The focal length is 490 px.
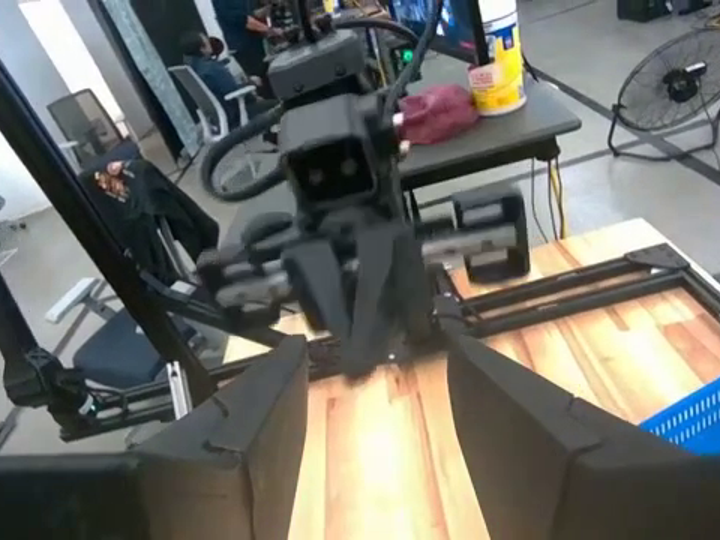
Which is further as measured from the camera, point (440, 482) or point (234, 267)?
point (440, 482)

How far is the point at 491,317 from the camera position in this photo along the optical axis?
746 millimetres

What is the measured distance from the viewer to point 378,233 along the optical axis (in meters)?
0.25

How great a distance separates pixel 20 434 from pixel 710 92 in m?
3.86

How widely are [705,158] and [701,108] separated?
0.829 ft

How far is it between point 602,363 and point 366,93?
0.51 m

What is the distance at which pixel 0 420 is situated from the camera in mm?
2429

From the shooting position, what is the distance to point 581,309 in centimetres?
71.7

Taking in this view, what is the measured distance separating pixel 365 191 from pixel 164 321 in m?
0.51

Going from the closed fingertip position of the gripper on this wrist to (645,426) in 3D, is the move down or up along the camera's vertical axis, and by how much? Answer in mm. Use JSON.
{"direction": "down", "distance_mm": 137}

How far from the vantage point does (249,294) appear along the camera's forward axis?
0.943 ft

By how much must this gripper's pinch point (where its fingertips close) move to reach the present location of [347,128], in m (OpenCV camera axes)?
(-0.011, -0.091, 0.136)

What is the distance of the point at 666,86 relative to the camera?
8.361 feet

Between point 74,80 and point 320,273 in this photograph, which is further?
point 74,80

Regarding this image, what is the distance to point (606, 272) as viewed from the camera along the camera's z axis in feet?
2.44

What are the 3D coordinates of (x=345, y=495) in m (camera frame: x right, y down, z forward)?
(-0.018, 0.275, 0.586)

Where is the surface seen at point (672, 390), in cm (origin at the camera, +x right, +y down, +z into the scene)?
(36.2, 14.0, 57.6)

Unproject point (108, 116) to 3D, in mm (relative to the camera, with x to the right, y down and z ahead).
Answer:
(-2436, -1489, 4564)

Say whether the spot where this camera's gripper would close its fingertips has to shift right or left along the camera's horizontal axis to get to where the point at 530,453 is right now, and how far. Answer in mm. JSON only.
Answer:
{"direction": "right", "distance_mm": 20}

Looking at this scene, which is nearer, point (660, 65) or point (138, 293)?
point (138, 293)

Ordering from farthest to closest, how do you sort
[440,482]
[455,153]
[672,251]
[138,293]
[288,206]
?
1. [288,206]
2. [455,153]
3. [672,251]
4. [138,293]
5. [440,482]

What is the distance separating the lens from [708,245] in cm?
203.0

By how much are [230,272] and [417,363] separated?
1.622ft

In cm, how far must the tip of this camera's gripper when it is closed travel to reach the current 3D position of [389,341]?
12.7

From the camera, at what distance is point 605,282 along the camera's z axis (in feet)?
2.42

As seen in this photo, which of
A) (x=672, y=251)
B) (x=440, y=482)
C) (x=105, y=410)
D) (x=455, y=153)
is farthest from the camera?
(x=455, y=153)

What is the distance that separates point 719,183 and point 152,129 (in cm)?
491.1
